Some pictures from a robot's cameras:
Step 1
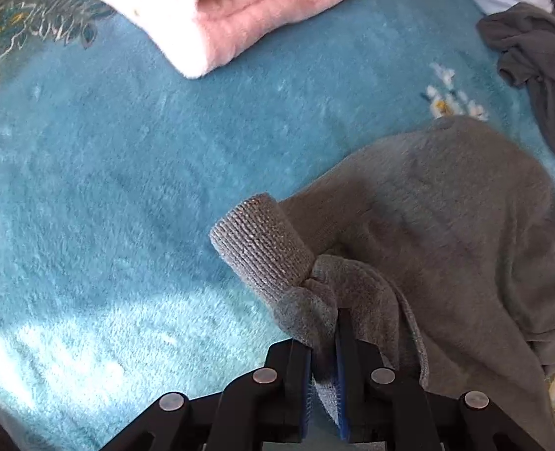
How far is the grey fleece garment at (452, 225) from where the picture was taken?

179 mm

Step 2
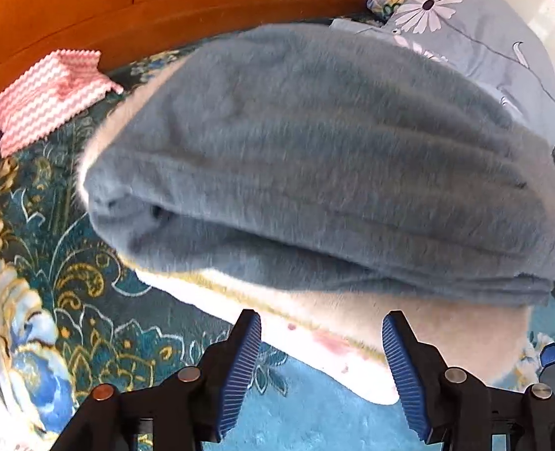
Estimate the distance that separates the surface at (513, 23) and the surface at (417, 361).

1012 mm

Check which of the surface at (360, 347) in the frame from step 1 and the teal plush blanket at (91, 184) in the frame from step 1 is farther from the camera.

the teal plush blanket at (91, 184) in the frame from step 1

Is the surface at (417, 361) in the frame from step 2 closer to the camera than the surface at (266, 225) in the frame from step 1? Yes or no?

yes

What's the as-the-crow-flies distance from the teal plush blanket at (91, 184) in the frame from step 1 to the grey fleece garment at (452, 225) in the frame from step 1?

239 mm

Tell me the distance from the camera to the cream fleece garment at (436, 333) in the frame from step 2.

141 mm

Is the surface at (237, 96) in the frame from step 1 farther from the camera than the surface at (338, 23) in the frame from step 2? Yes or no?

no

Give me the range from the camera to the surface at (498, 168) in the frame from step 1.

195 mm

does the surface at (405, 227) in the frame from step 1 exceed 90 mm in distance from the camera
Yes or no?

yes

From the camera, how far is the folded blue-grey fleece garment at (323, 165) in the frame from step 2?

129 mm

